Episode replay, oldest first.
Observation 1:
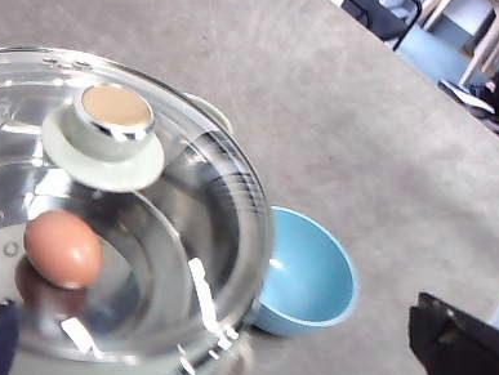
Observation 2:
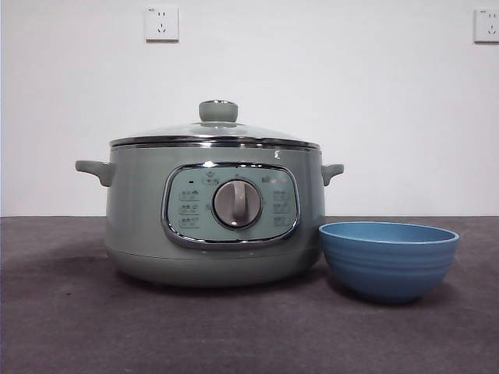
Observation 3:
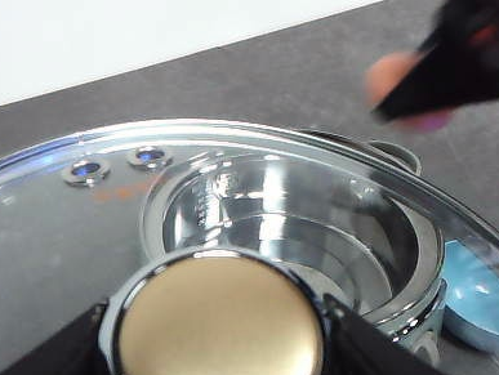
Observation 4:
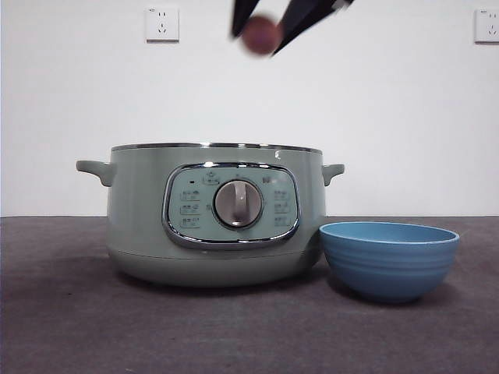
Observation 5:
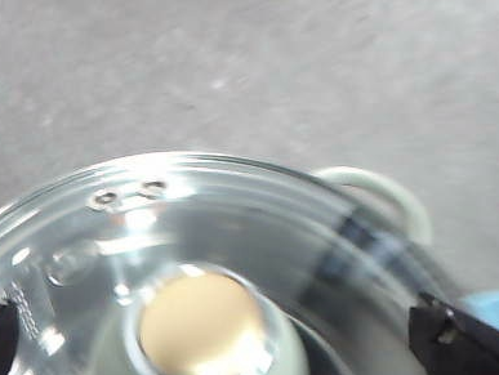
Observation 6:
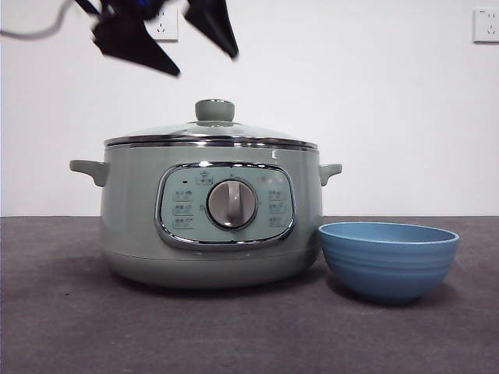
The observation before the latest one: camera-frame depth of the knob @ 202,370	6.5 inches
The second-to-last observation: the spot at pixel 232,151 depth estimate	18.9 inches
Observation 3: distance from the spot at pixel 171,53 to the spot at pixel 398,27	15.6 inches
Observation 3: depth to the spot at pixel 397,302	16.1 inches
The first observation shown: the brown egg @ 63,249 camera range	14.4 inches
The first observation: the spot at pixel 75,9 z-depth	27.9 inches
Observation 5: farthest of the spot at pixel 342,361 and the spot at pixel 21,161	the spot at pixel 21,161
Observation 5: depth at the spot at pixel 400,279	10.5 inches
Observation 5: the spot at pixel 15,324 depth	4.9 inches
